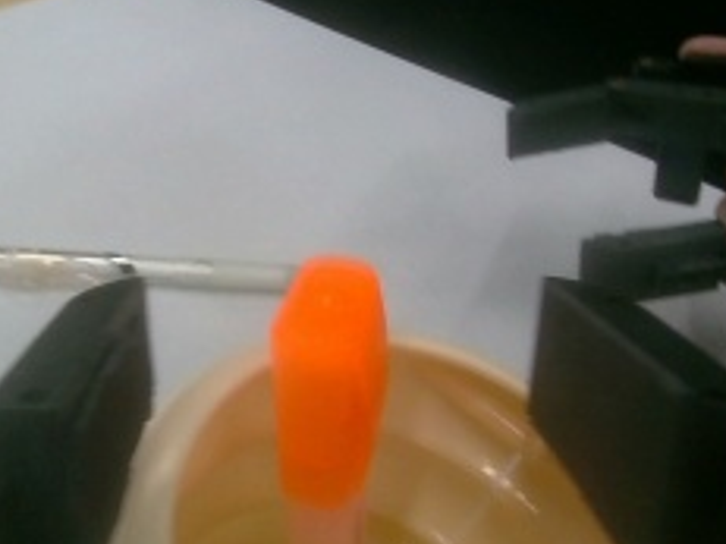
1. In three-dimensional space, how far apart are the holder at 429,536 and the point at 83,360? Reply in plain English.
Somewhere around 13 cm.
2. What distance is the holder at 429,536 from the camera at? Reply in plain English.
It's about 18 cm away.
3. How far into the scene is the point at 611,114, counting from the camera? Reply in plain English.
That's 29 cm.
